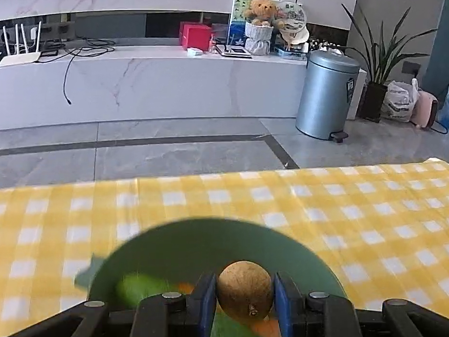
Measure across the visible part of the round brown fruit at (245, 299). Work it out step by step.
True span ≈ 2.8 cm
Edge pixels: (245, 260), (245, 324)
Span in pixels = 324 − 260 = 64 px
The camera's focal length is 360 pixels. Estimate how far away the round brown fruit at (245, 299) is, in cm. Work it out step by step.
Distance from the camera = focal length × true span / span in pixels = 360 × 2.8 / 64 = 15.7 cm
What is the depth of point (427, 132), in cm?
203.6
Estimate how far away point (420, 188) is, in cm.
58.8
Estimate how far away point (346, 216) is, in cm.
48.8
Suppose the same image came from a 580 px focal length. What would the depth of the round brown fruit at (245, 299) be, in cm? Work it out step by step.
Distance from the camera = focal length × true span / span in pixels = 580 × 2.8 / 64 = 25.4 cm
